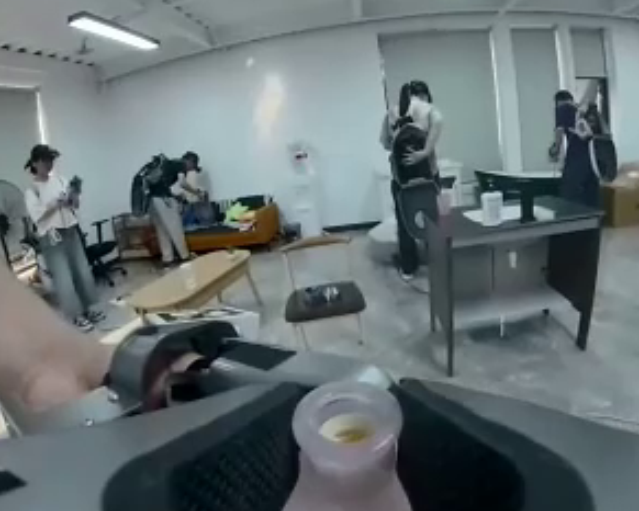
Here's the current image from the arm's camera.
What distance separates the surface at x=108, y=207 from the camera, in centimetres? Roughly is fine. 463
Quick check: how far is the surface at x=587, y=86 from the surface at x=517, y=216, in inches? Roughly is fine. 168
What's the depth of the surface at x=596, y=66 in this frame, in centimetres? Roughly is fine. 339
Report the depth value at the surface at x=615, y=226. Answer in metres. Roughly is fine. 2.89
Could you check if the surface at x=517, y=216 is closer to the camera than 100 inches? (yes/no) Yes.
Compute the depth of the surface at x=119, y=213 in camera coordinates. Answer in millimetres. 4777
